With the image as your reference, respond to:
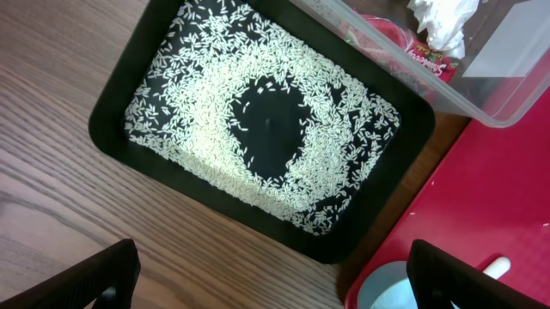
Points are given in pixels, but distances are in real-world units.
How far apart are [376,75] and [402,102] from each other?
0.043 meters

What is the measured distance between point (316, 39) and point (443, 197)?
0.771 ft

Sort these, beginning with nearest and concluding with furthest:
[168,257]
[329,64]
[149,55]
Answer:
[149,55] < [329,64] < [168,257]

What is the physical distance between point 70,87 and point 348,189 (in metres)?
0.292

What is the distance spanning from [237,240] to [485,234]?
306mm

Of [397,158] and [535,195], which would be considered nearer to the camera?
[397,158]

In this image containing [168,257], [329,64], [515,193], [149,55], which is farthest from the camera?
[515,193]

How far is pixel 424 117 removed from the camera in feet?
0.894

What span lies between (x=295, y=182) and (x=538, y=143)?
0.296m

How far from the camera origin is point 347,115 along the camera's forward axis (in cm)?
29.0

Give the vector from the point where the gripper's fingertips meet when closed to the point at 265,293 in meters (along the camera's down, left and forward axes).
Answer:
(0.128, 0.011, 0.231)

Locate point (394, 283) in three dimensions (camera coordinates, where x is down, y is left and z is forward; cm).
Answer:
(13.4, -12.3, 28.9)

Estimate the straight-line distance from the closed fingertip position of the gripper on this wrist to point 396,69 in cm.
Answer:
19.7

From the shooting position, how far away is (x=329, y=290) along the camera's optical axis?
33.7 cm

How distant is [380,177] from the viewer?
299 millimetres

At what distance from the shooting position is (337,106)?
0.940 ft

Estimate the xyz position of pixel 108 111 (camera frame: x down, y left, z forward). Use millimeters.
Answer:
(-38, 144, 238)

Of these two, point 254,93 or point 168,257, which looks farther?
point 168,257

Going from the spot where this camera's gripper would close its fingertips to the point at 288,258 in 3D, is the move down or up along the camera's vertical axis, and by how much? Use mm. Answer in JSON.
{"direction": "down", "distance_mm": 85}

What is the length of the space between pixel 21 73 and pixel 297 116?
0.835 feet

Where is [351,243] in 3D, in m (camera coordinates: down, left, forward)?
(0.091, -0.079, 0.288)

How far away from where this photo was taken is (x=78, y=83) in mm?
254

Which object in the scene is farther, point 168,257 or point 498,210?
point 498,210

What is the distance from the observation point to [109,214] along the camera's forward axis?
28.3 centimetres

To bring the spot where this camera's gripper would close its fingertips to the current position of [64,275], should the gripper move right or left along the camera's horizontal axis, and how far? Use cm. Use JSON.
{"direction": "left", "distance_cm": 5.1}

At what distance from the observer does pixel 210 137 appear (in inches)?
10.90

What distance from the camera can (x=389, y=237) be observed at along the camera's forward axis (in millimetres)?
328
